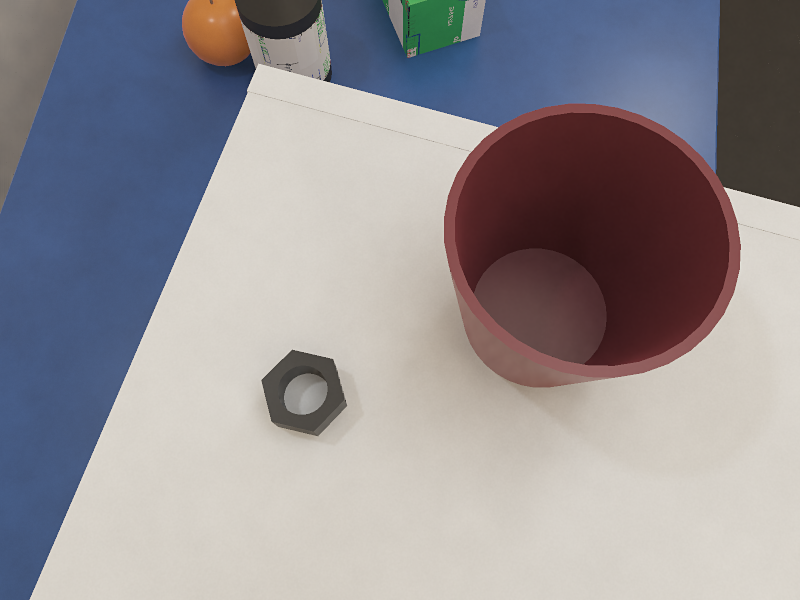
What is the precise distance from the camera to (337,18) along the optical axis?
0.635m

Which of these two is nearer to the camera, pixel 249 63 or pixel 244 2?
pixel 244 2

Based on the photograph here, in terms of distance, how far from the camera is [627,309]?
242mm

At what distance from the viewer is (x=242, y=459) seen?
0.246 metres

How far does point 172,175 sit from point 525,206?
0.425m

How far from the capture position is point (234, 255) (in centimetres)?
27.0

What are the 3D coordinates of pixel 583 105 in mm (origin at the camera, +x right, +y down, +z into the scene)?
(52, -56, 200)

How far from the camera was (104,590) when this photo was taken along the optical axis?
0.765 feet

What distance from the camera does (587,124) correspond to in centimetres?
20.4

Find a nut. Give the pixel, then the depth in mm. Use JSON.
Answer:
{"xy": [290, 372], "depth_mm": 246}

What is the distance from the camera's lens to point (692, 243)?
8.06 inches

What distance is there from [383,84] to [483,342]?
45.3cm

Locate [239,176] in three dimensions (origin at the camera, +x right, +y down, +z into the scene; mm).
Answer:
(-64, -49, 280)

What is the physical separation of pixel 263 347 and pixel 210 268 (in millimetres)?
38

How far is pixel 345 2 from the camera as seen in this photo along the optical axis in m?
0.640

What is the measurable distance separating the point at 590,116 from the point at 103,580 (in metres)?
0.214

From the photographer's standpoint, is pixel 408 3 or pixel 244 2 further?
pixel 408 3

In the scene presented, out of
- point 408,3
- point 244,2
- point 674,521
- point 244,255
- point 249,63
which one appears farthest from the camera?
point 249,63
